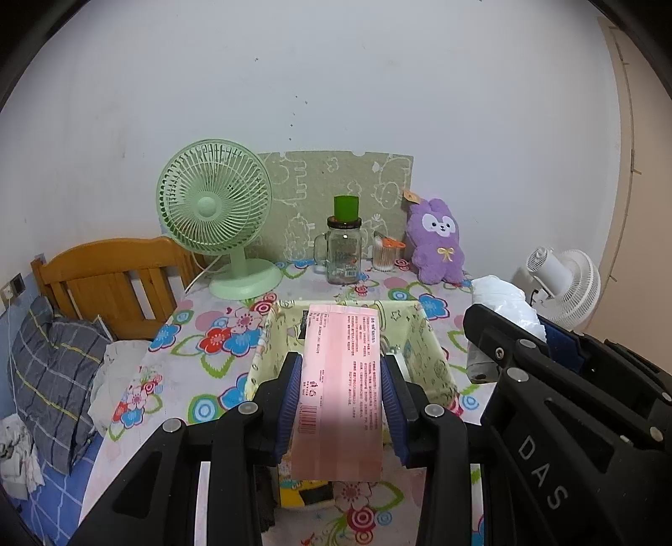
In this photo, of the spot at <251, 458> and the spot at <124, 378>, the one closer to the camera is the spot at <251, 458>.
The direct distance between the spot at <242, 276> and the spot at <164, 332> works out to 0.214 metres.
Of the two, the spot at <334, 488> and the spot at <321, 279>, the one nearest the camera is the spot at <334, 488>.
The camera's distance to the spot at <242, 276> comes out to 0.547 metres.
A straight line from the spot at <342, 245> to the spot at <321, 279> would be 0.108 metres long.
